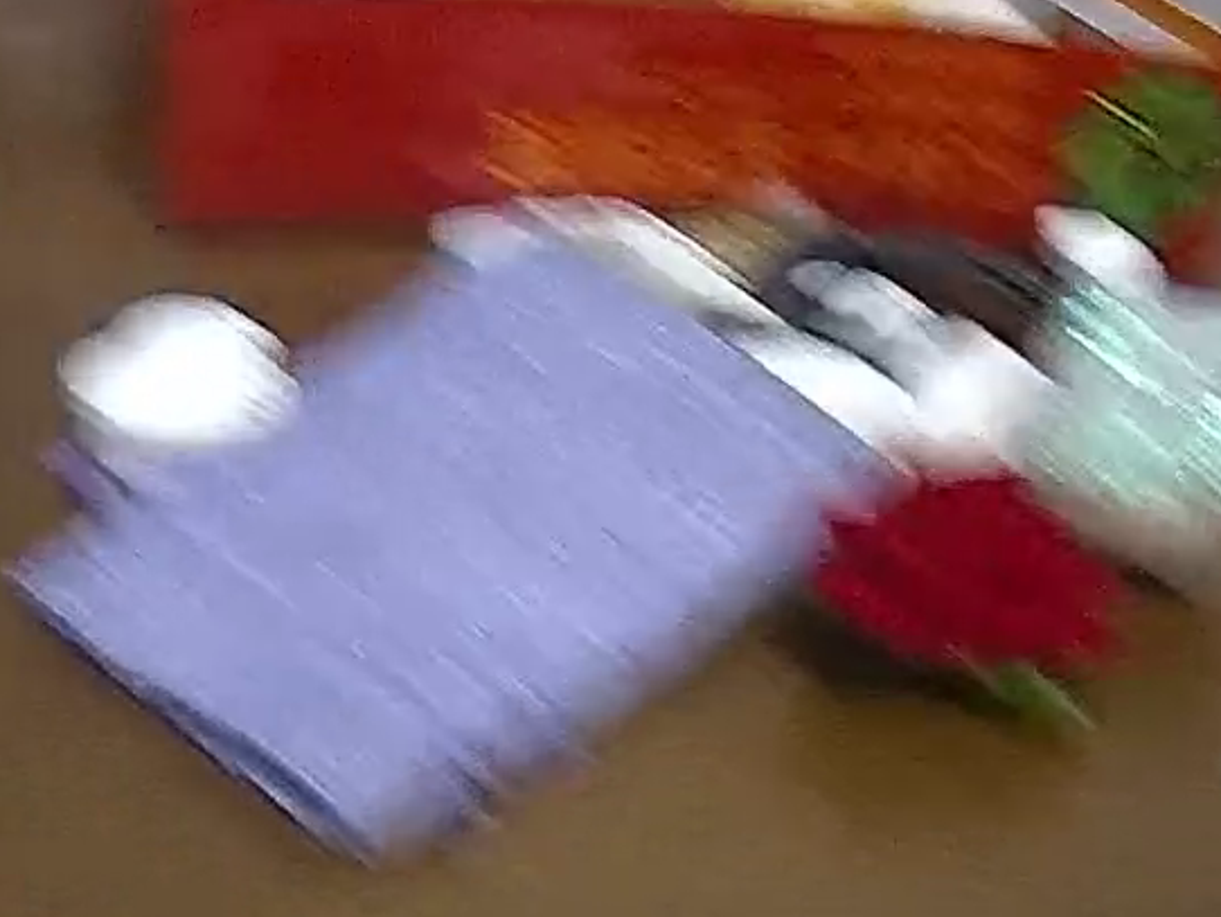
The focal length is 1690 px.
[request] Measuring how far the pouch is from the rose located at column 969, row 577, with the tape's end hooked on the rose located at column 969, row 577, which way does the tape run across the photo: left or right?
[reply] left
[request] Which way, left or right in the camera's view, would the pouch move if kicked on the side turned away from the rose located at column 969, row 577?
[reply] right
